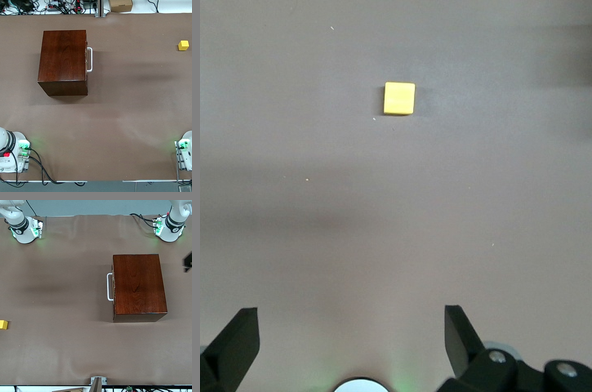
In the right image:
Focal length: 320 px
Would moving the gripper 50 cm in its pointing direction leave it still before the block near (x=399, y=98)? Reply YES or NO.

NO.

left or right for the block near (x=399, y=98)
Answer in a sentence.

To reach the block near (x=399, y=98), the hand has to go right.

